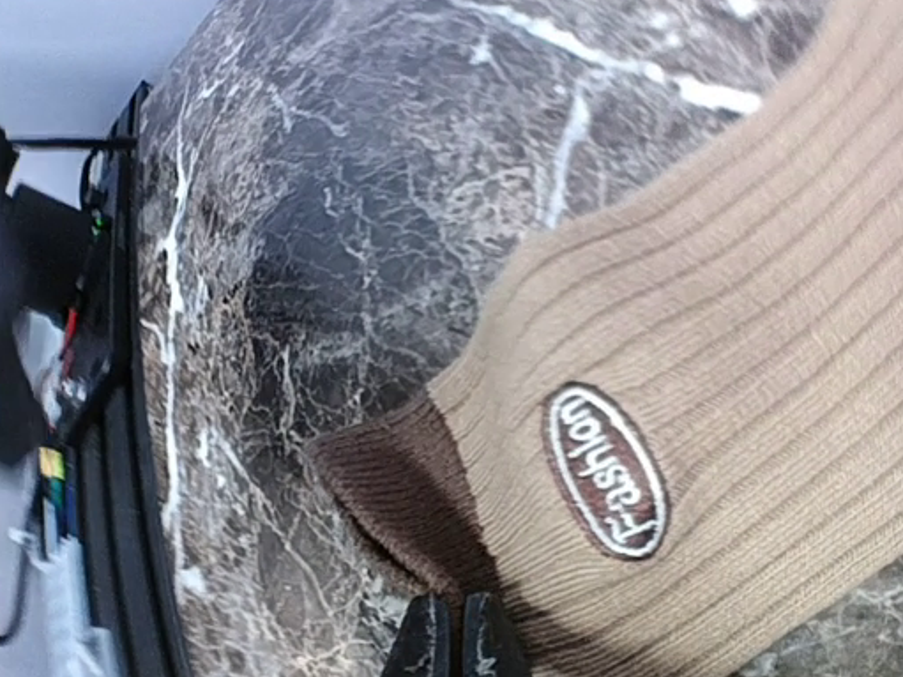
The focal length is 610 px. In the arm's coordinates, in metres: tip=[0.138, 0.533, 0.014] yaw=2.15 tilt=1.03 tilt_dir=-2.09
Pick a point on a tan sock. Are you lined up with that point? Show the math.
Tan sock: pixel (725, 391)
Spot straight below the gripper: (457, 621)
Error right in the picture ~ 0.048 m
Error up in the picture ~ 0.032 m
Picture right, in the arm's axes = (cos(yaw), sin(yaw)) = (cos(2.15), sin(2.15)) = (-0.547, 0.837)
Picture up, in the arm's axes = (-sin(yaw), cos(yaw)) = (-0.837, -0.547)
Move = error right * picture right + error up * picture up = 0.048 * (-0.547, 0.837) + 0.032 * (-0.837, -0.547) = (-0.053, 0.023) m
Target = tip + move = (0.138, 0.533) + (-0.053, 0.023) = (0.085, 0.556) m
Length of the move = sqrt((-0.053)**2 + 0.023**2) = 0.058 m
Lined up (within 0.02 m)? 0.058 >= 0.02, so no
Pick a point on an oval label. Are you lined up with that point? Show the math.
Oval label: pixel (607, 472)
Spot straight below the gripper: (457, 621)
Error right in the picture ~ 0.030 m
Error up in the picture ~ 0.022 m
Picture right, in the arm's axes = (cos(yaw), sin(yaw)) = (cos(2.15), sin(2.15)) = (-0.547, 0.837)
Picture up, in the arm's axes = (-sin(yaw), cos(yaw)) = (-0.837, -0.547)
Move = error right * picture right + error up * picture up = 0.030 * (-0.547, 0.837) + 0.022 * (-0.837, -0.547) = (-0.035, 0.013) m
Target = tip + move = (0.138, 0.533) + (-0.035, 0.013) = (0.103, 0.546) m
Length of the move = sqrt((-0.035)**2 + 0.013**2) = 0.037 m
Lined up (within 0.02 m)? 0.037 >= 0.02, so no
